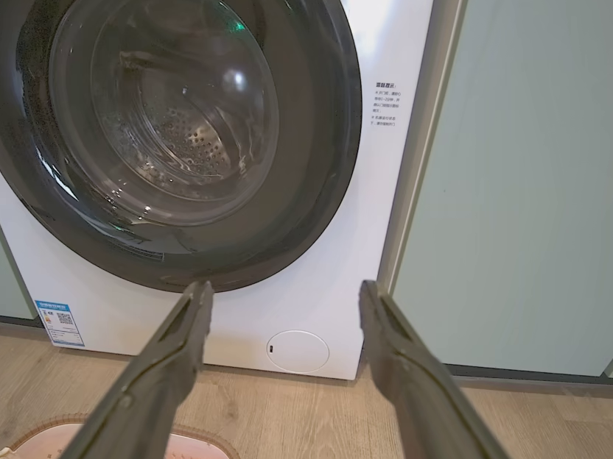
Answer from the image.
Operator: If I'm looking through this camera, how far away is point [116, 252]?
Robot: 52.1 cm
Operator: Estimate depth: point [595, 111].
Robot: 45.8 cm
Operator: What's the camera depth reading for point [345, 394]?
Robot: 68.3 cm
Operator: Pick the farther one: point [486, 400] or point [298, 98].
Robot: Point [486, 400]
